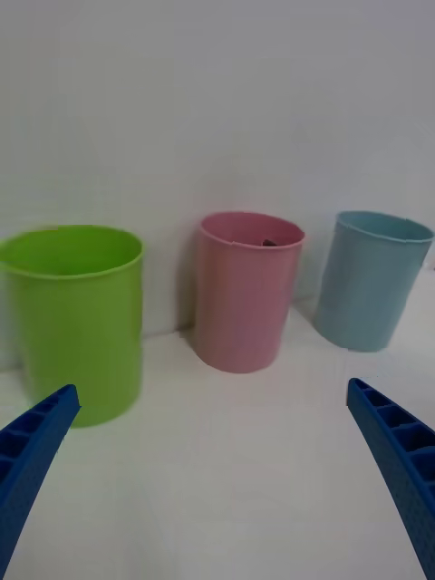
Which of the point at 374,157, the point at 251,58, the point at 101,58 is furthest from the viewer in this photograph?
the point at 374,157

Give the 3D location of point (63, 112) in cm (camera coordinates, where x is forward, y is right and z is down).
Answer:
(43.4, -18.7, -22.0)

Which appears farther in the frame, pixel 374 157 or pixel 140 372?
pixel 374 157

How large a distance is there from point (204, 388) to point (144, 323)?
16.6cm

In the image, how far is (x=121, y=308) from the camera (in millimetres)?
407

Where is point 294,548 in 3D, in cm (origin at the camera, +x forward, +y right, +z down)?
(34.0, 7.5, 24.7)

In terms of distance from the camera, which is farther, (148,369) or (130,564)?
(148,369)

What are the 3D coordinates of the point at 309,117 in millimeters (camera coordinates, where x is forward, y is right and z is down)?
(597, 157, -294)

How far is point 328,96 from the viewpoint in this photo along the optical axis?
59.6 cm

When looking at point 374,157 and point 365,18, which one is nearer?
point 365,18

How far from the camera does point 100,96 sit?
44.4 centimetres

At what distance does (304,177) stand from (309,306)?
0.910ft

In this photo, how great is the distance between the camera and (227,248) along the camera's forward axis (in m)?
0.475

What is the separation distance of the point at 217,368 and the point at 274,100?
43.5 cm

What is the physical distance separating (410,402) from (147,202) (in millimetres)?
498

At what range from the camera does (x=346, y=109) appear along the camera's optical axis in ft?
2.046

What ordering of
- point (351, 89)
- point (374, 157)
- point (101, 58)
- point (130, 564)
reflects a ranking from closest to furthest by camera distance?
point (130, 564) → point (101, 58) → point (351, 89) → point (374, 157)

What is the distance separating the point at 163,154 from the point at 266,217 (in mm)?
198

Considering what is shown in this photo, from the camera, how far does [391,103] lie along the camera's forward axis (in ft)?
2.170

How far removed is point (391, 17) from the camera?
0.583 m

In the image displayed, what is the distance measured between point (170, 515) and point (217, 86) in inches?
21.42

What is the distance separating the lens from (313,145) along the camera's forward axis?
0.625 metres

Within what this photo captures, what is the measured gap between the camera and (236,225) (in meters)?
0.608
